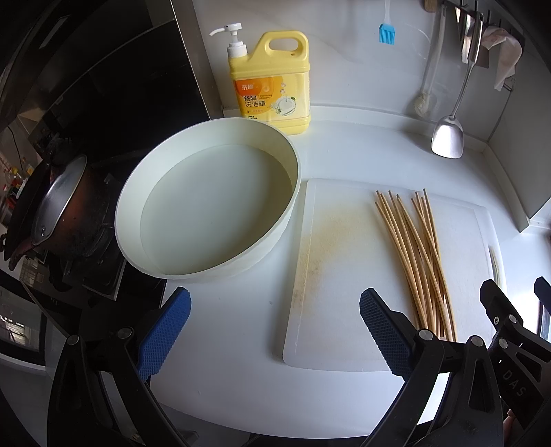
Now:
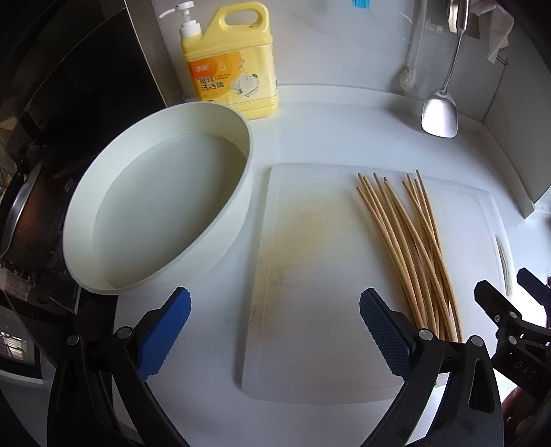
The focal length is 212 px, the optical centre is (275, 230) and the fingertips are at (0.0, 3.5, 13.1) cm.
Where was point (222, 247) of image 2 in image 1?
[271, 244]
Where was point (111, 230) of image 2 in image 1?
[160, 223]
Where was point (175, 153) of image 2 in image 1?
[220, 160]
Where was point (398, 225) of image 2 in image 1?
[406, 234]
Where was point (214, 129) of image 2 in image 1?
[256, 143]
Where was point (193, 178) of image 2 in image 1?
[241, 185]
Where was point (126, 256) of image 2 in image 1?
[178, 246]
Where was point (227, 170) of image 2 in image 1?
[271, 180]
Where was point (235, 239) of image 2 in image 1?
[280, 238]
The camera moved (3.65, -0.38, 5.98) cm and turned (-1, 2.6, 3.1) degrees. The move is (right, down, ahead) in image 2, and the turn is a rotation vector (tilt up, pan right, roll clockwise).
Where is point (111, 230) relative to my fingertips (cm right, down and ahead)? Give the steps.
Same point in image 1: (160, 223)
Lens distortion: too large to triangulate
Estimated depth ~ 23.4 cm
Right of the camera ~ -23.3 cm
Down from the camera ~ 0.0 cm
From the fingertips = (right, down, depth) - fingertips = (-23.3, 0.0, 23.4) - (0.0, 3.5, 13.1) = (-23.3, -3.5, 10.3) cm
Between the fingers? no
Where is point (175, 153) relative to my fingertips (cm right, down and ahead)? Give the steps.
Same point in image 1: (220, 160)
Lens distortion: too large to triangulate
Estimated depth ~ 28.7 cm
Right of the camera ~ -15.6 cm
Down from the camera ~ -11.9 cm
From the fingertips = (right, down, depth) - fingertips = (-15.6, -11.9, 28.7) - (0.0, 3.5, 13.1) = (-15.6, -15.4, 15.6) cm
Between the fingers? no
